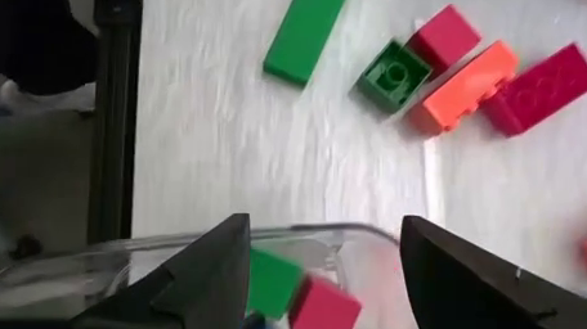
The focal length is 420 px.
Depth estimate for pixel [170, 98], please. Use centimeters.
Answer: Seen from the camera, pixel [170, 98] lies at a depth of 26.2 centimeters.
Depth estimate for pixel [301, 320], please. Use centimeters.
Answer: Seen from the camera, pixel [301, 320] lies at a depth of 22.6 centimeters.
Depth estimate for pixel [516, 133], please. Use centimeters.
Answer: Seen from the camera, pixel [516, 133] lies at a depth of 25.9 centimeters.
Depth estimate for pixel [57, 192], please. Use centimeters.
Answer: Seen from the camera, pixel [57, 192] lies at a depth of 100.1 centimeters.
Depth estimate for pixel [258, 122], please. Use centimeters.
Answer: Seen from the camera, pixel [258, 122] lies at a depth of 26.5 centimeters.
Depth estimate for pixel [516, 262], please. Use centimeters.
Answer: Seen from the camera, pixel [516, 262] lies at a depth of 26.7 centimeters.
